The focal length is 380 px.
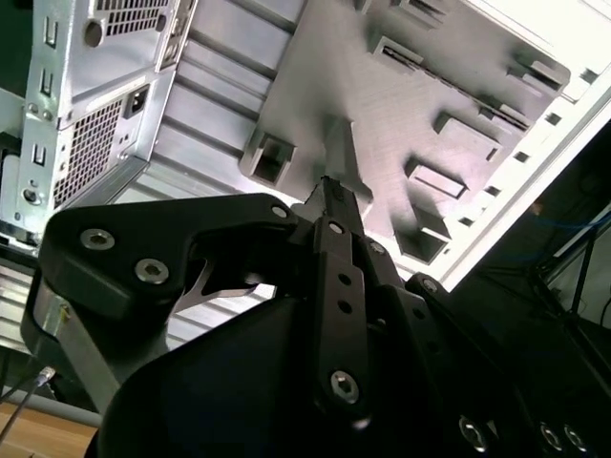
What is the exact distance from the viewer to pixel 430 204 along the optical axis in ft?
1.21

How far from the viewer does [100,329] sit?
0.240ft

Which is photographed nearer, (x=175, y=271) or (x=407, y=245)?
(x=175, y=271)

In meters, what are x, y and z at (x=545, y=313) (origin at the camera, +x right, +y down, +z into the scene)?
(0.767, 0.278, 1.190)

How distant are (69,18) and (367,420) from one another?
177 mm

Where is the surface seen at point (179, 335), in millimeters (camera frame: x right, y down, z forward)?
(-164, 143, 494)

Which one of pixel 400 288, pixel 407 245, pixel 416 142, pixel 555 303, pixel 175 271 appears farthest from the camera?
pixel 555 303

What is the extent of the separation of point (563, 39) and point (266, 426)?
1.187 ft

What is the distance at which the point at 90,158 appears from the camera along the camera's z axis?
261 millimetres

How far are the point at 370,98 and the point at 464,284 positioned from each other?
1.21 m

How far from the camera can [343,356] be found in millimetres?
73

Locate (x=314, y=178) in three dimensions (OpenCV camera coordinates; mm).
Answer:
(10, -45, 361)

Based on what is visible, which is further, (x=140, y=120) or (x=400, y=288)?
(x=140, y=120)

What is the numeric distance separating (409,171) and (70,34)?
0.27 m

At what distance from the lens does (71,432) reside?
836 mm

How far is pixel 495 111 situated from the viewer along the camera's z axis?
0.965 feet

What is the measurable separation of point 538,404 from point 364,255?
2.38 inches

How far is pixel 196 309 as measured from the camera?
0.47 m

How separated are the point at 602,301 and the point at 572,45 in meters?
1.41

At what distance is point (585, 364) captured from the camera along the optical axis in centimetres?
106.6

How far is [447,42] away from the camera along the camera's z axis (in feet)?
0.97

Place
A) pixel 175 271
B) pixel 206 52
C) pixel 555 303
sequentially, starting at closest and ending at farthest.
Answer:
1. pixel 175 271
2. pixel 206 52
3. pixel 555 303

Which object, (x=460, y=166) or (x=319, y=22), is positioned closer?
(x=319, y=22)
